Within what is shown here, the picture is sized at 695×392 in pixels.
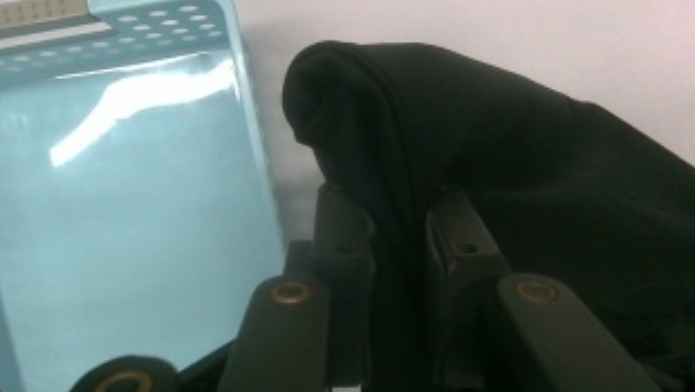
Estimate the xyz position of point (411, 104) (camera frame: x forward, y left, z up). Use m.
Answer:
(0.113, -0.015, 0.021)

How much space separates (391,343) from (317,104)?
56mm

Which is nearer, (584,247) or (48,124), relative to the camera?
(584,247)

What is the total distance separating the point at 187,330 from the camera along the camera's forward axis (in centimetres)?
31.9

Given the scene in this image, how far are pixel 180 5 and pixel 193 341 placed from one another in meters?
0.210

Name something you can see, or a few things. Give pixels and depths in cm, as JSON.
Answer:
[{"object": "basket", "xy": [90, 211], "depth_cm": 30.7}, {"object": "cloth", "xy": [391, 211], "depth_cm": 10.4}]

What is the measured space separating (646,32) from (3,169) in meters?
0.420

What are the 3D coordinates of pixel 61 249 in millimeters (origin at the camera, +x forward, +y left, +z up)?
(309, 184, -35)

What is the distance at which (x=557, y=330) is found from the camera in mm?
64

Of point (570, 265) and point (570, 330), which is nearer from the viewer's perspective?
point (570, 330)

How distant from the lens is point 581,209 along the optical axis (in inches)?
6.36

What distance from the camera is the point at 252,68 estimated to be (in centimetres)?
30.4

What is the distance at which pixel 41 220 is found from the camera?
0.306m

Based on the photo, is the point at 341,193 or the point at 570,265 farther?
the point at 570,265

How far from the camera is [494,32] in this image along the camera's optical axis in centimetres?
30.8

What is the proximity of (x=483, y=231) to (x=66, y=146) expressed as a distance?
0.295 metres

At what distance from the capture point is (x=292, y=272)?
0.082m

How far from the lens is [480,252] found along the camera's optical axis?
82 mm
